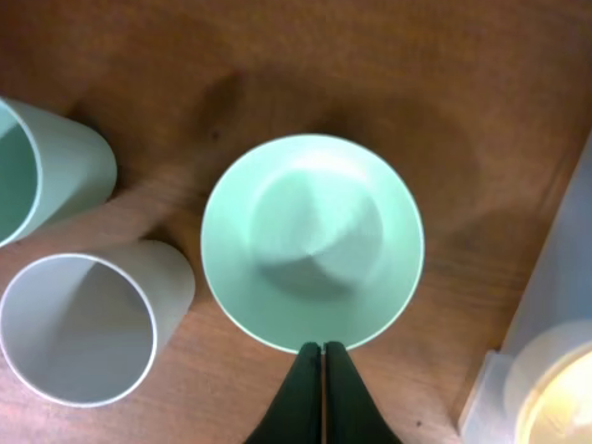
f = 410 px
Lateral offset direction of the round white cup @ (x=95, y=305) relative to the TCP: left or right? Should be left.
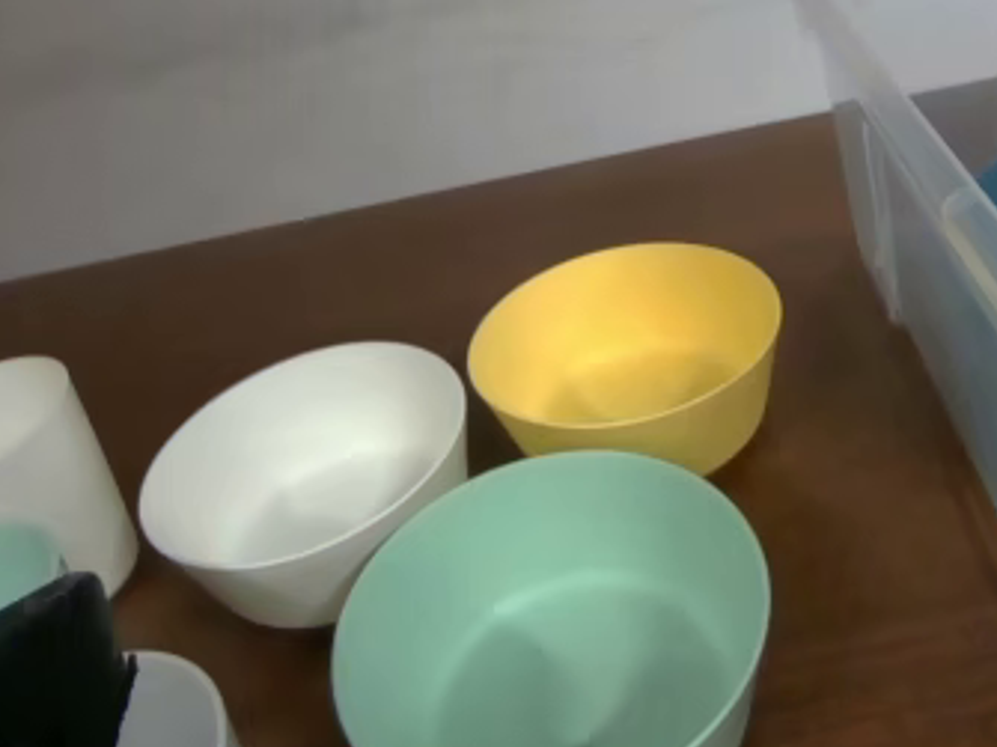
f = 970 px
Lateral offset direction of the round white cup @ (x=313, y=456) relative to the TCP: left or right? Should be left.
